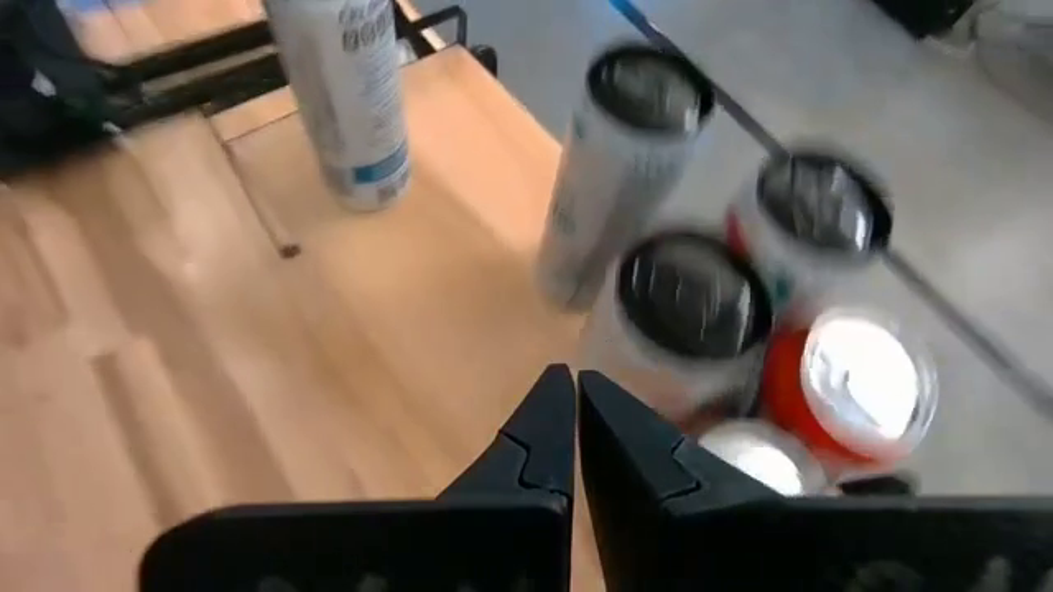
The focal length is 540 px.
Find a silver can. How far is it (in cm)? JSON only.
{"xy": [642, 117], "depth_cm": 20.9}
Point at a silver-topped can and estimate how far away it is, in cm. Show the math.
Location: (810, 214)
Edges: (765, 162), (848, 274)
Apparent size = sqrt((848 - 765)^2 + (274 - 162)^2) = 139 px
Real size: about 5.2 cm
Depth = focal length * real size / apparent size = 540 * 5.2 / 139 = 20.2 cm
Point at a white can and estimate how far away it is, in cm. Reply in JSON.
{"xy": [334, 33], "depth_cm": 23.5}
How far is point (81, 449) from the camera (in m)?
0.40
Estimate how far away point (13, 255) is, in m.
0.46
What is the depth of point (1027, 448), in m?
1.43
